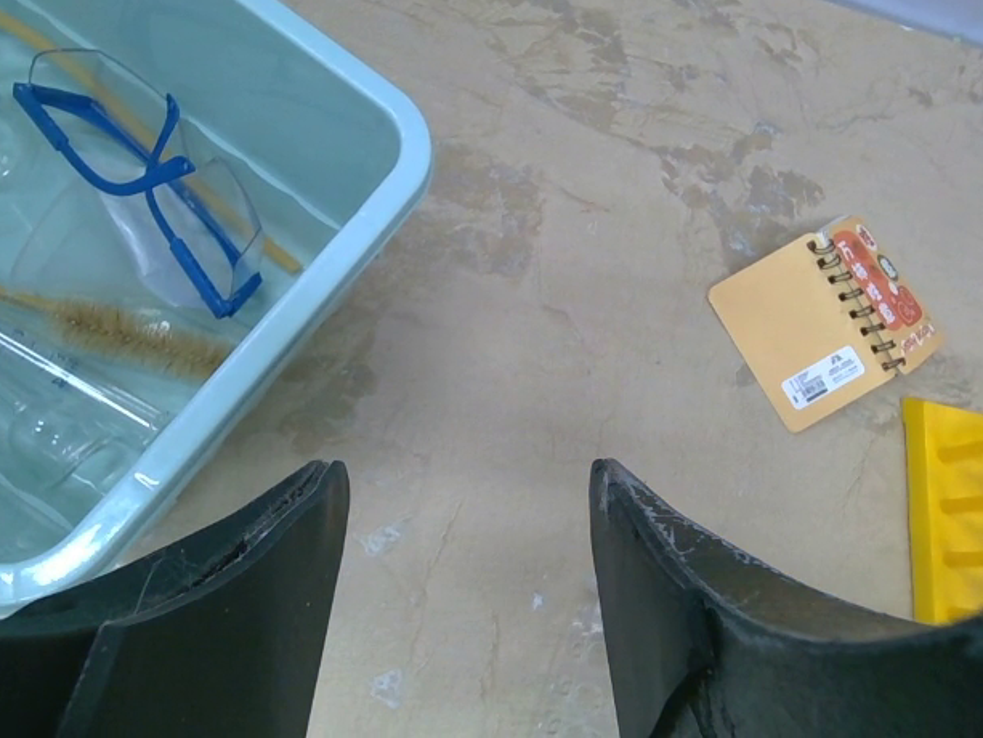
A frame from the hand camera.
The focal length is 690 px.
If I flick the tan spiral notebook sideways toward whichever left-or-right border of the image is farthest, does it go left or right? left
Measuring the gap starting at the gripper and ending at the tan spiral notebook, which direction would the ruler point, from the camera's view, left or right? right
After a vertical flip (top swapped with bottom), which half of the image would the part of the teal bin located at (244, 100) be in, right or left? left
